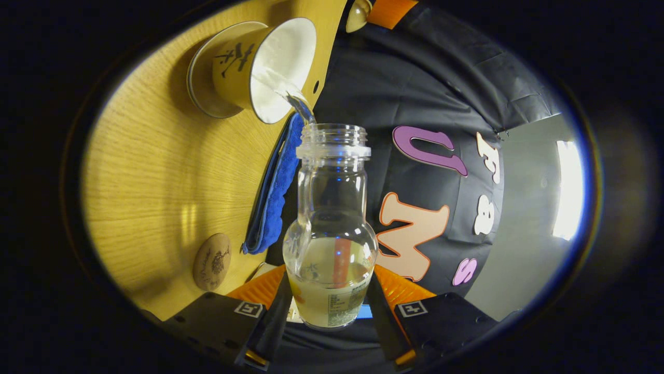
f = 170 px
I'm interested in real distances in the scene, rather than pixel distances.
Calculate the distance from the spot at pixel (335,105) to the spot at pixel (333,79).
approximately 0.181m
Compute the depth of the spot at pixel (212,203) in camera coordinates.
approximately 0.144m
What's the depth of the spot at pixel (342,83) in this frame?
approximately 0.595m
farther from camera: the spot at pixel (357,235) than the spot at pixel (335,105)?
no
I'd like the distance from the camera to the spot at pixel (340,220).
approximately 0.089m
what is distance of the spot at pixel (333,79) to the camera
approximately 0.596m
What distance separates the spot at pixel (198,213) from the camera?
approximately 0.119m
